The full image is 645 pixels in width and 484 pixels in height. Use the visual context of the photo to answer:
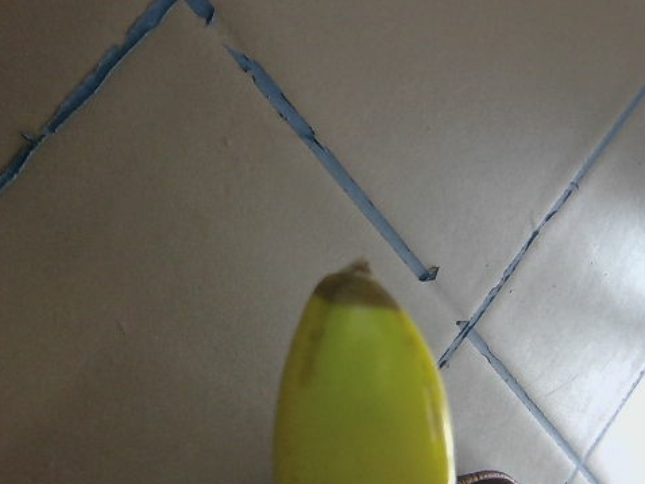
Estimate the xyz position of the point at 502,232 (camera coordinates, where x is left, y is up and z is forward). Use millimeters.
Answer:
(-162, 9, 568)

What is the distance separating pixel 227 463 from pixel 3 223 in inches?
9.59

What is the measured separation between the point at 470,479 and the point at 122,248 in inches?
16.38

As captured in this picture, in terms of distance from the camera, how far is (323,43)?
1.275 ft

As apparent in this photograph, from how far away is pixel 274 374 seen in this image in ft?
1.500

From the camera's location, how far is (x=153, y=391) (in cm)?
39.9

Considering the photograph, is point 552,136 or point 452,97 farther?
point 552,136

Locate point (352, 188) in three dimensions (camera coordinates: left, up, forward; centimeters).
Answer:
(-2.1, 3.8, 44.3)

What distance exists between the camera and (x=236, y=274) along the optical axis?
0.408 m

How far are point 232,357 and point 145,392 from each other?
0.063 meters

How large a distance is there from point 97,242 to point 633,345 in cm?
72.6

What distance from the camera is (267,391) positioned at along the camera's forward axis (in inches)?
18.06

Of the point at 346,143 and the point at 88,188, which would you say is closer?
the point at 88,188

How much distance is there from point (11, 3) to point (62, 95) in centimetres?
4.6

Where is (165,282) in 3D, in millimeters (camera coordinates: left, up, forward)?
(95, -24, 378)

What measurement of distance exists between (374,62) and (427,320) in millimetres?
232

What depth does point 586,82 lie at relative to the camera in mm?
568

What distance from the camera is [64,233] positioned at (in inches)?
13.05

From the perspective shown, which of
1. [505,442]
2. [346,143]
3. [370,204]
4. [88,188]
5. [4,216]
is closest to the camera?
[4,216]

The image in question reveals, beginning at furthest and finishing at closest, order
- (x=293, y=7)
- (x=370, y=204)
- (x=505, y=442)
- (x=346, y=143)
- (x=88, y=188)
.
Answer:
(x=505, y=442) → (x=370, y=204) → (x=346, y=143) → (x=293, y=7) → (x=88, y=188)

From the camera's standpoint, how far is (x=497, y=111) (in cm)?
50.8

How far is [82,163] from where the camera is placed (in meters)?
0.325

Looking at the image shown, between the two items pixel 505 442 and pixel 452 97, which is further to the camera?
pixel 505 442
